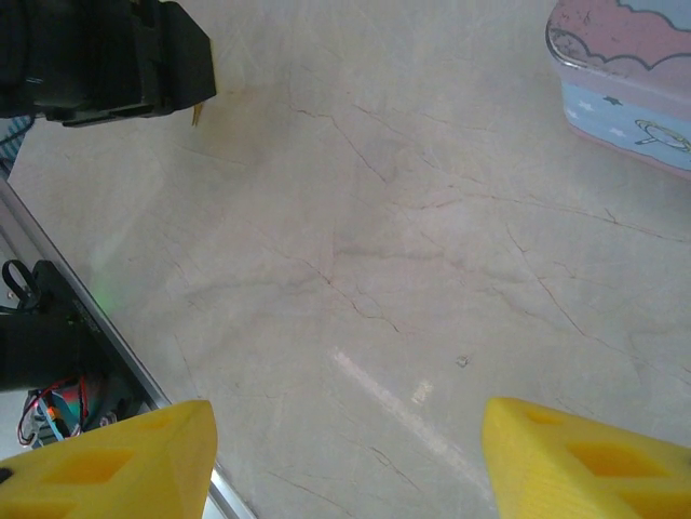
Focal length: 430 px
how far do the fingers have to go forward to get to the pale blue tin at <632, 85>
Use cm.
6.6cm.
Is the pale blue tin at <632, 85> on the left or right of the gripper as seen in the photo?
Right.
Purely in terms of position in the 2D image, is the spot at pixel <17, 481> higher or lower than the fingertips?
Lower.
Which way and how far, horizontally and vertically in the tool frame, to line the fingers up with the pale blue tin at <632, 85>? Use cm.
8.4cm right / 6.4cm up.
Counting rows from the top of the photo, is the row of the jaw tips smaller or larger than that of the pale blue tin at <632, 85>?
Larger.
